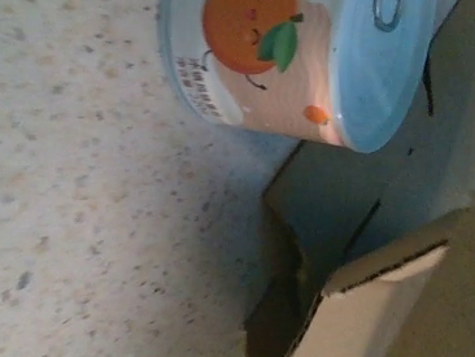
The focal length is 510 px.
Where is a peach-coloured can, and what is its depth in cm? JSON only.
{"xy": [296, 7], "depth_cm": 13.3}
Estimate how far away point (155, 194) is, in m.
0.18
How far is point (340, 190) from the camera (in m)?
0.29
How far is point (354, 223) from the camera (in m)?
0.33
